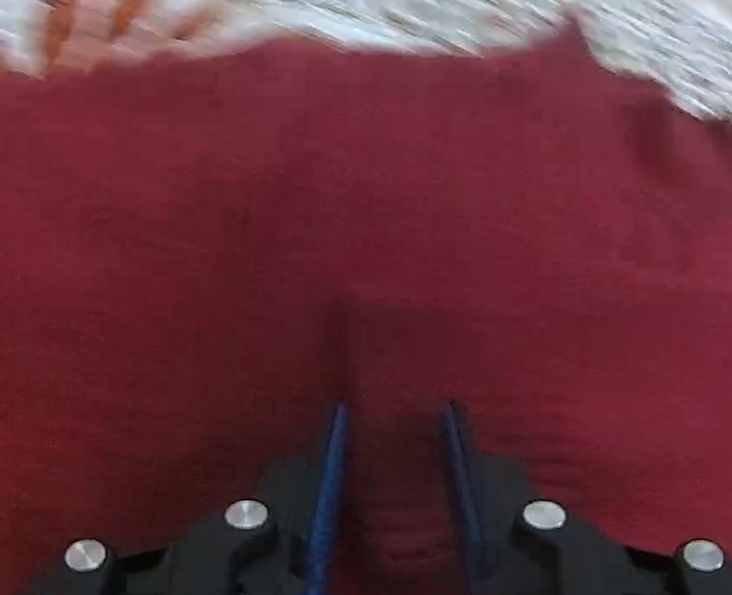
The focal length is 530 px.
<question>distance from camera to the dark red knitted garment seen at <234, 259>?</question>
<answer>Roughly 14.3 centimeters.</answer>
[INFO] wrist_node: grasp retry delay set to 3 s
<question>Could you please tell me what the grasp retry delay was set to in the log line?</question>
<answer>The grasp retry delay was set to 3 s.</answer>
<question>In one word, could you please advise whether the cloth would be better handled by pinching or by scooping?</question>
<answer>Pinching</answer>
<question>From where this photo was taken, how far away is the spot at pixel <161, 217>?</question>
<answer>Roughly 14.1 centimeters.</answer>
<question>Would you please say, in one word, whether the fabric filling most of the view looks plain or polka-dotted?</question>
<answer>Plain</answer>
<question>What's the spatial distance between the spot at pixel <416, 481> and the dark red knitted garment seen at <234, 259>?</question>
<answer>Roughly 7.7 centimeters.</answer>
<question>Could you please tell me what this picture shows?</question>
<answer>A gripper with two blue-edged black fingers is positioned over a dark red piece of fabric, with a pale, streaky surface visible at the top.</answer>
